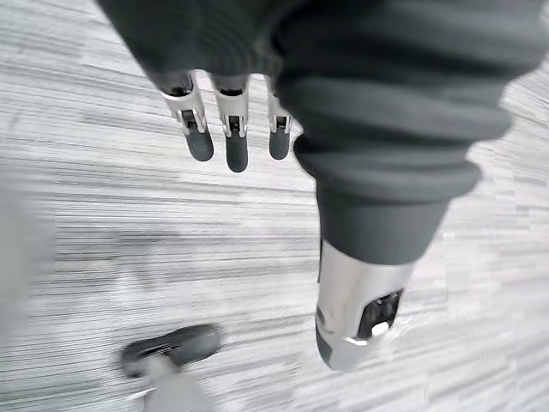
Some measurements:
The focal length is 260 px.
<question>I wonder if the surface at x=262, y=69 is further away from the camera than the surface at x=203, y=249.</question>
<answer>No.</answer>
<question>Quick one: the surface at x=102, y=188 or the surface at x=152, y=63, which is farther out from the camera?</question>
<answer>The surface at x=102, y=188.</answer>
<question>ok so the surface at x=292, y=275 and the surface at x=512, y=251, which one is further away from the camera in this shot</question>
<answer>The surface at x=512, y=251.</answer>
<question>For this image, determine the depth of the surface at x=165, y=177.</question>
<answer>0.553 m.</answer>
